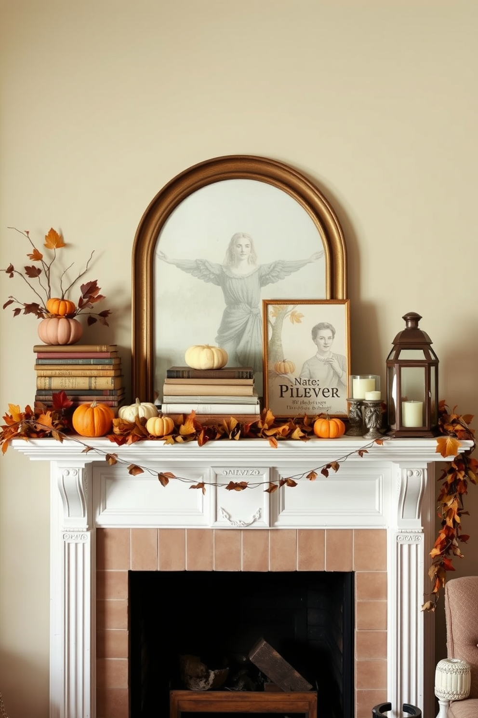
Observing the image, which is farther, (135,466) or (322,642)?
(322,642)

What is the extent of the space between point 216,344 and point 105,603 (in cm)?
98

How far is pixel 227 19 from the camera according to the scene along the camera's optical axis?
7.57 ft

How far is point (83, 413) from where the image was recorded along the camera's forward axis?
6.68 feet

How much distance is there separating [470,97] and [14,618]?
98.4 inches

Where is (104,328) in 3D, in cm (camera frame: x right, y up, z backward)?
(-49, 11, -232)

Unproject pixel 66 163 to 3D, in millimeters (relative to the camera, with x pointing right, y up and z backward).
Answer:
(-626, 706, -2316)

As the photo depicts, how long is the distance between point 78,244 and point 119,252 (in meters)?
0.15

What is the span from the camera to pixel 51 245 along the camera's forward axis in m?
2.29

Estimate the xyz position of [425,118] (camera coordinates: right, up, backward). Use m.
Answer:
(0.67, 0.86, -2.30)

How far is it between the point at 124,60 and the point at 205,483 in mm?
1531

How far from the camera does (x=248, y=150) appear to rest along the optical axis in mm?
2299

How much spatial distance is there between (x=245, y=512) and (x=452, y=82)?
1.69 metres

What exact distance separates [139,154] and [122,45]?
401 millimetres

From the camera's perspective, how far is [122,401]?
7.42 feet

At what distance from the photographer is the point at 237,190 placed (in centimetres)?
229

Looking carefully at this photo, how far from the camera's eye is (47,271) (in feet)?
7.60

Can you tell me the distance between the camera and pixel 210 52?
231 cm

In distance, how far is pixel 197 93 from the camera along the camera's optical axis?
2.31 m
